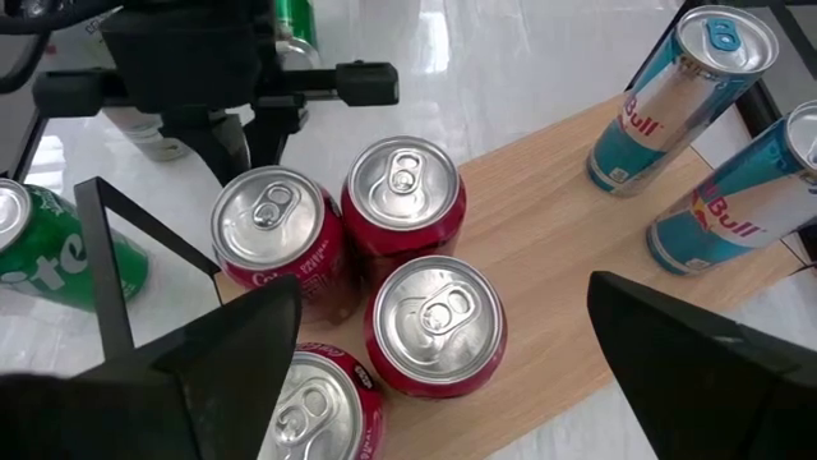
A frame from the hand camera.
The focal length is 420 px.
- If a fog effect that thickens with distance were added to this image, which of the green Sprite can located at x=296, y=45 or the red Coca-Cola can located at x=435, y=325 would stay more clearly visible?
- The red Coca-Cola can.
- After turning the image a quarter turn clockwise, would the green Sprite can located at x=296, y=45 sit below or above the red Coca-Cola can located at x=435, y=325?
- Above.
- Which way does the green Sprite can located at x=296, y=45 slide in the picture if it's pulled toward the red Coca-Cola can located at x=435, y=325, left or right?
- Right.
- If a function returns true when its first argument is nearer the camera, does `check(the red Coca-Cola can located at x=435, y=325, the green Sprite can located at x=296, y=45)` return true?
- Yes.
